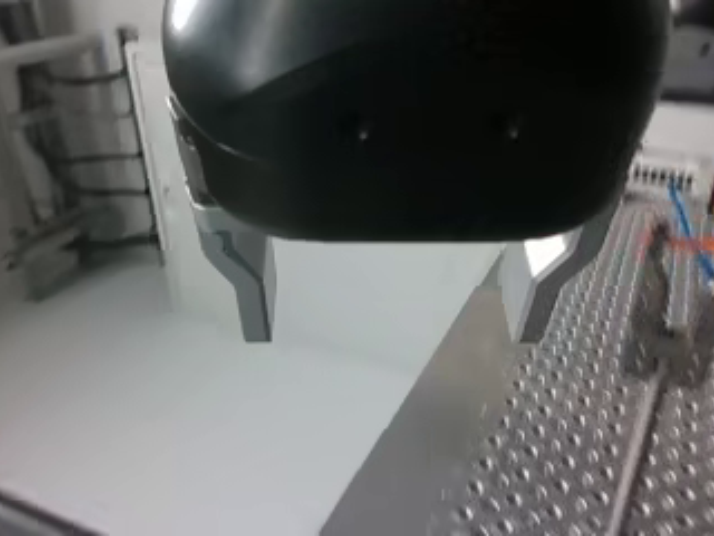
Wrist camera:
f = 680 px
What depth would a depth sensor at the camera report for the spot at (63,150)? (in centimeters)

195 cm.

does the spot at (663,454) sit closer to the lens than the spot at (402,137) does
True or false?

False.

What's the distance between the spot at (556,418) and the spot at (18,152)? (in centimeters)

185 cm.

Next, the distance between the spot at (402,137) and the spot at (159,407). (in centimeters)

154 cm.

